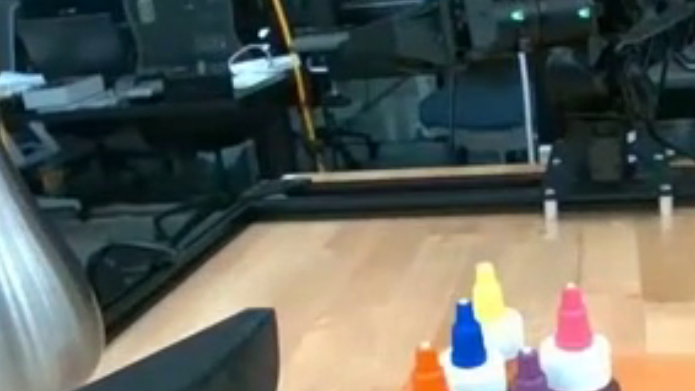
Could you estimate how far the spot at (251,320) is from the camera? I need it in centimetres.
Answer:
10.3 centimetres or so.
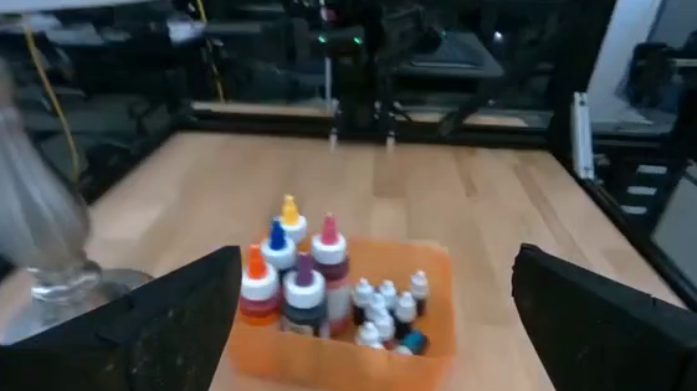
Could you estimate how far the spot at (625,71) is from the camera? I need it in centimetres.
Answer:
68.5 centimetres or so.
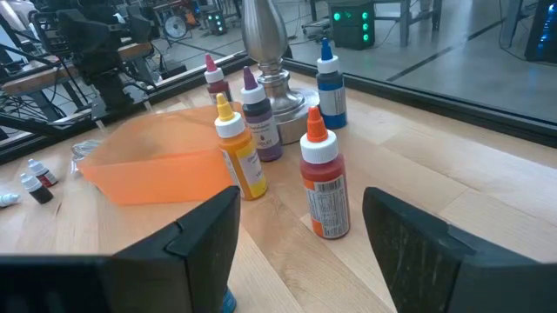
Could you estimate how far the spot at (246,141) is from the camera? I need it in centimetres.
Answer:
27.9 centimetres or so.
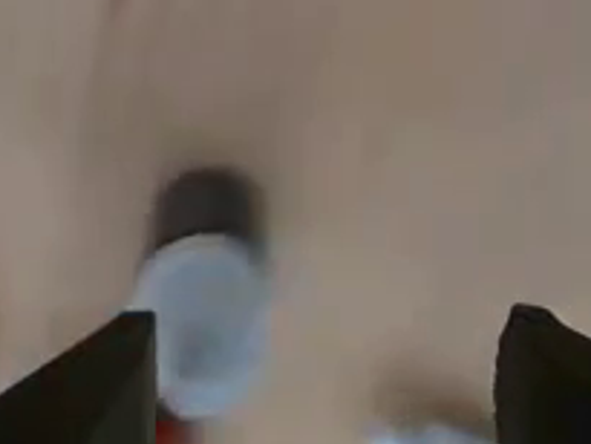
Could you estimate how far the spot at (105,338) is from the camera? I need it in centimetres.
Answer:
9.4 centimetres or so.
